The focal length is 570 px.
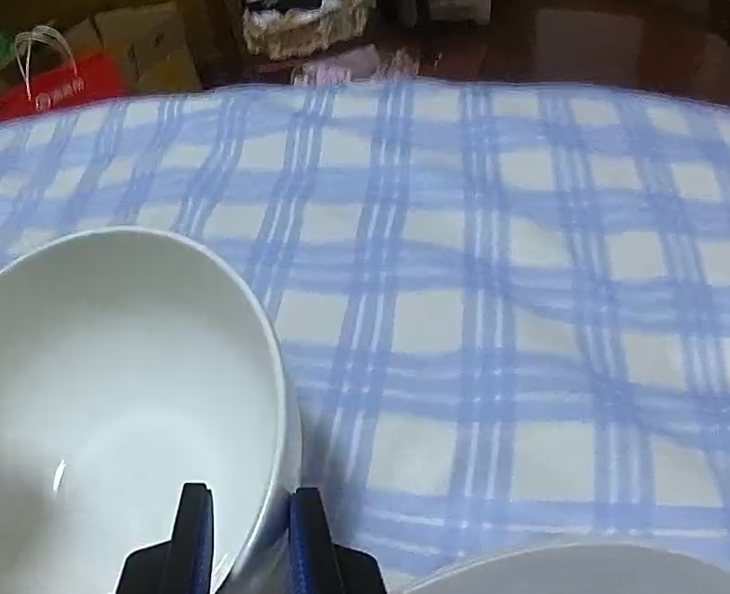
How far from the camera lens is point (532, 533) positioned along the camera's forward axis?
16.8 centimetres

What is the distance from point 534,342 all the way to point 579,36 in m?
1.520

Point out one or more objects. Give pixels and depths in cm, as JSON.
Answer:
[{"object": "large white bowl", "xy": [85, 410], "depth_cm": 17.8}]

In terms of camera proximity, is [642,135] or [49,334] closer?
[49,334]

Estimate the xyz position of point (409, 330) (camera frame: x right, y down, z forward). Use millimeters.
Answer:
(18, 13, 229)

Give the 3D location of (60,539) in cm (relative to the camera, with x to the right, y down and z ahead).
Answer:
(-10.0, 8.1, 16.0)

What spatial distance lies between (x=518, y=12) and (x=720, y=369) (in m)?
1.603

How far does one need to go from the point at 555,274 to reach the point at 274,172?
0.157 meters

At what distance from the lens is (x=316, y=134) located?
322mm

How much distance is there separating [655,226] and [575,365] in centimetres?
10.2

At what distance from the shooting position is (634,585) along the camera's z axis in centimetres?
12.8

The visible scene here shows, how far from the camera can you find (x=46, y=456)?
0.568 feet

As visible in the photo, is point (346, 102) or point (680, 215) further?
point (346, 102)

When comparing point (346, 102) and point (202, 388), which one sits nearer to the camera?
point (202, 388)

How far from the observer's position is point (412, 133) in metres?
0.321

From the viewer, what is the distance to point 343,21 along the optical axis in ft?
3.697

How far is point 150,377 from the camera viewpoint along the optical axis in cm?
17.7

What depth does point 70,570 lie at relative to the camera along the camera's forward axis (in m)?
0.153
